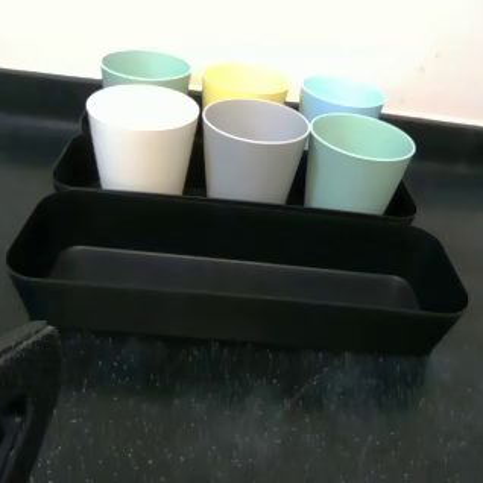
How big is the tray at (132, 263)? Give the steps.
Physical size ~ 27.2 cm
Edge pixels: (8, 253), (464, 290)
Apparent size = sqrt((464 - 8)**2 + (290 - 253)**2) = 457 px
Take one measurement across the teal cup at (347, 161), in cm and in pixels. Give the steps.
Physical size ~ 7.1 cm
Edge pixels: (309, 157), (404, 168)
Apparent size = sqrt((404 - 309)**2 + (168 - 157)**2) = 96 px
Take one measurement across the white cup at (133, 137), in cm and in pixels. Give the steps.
Physical size ~ 6.9 cm
Edge pixels: (92, 134), (192, 142)
Apparent size = sqrt((192 - 92)**2 + (142 - 134)**2) = 100 px
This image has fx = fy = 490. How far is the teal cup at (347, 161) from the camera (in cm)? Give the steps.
Distance from the camera = focal length * physical size / apparent size = 490 * 7.1 / 96 = 36.2 cm
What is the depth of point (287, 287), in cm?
34.5
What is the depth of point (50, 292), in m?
0.26
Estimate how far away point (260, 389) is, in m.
0.27
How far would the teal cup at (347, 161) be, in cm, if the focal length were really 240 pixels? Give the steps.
Distance from the camera = focal length * physical size / apparent size = 240 * 7.1 / 96 = 17.8 cm
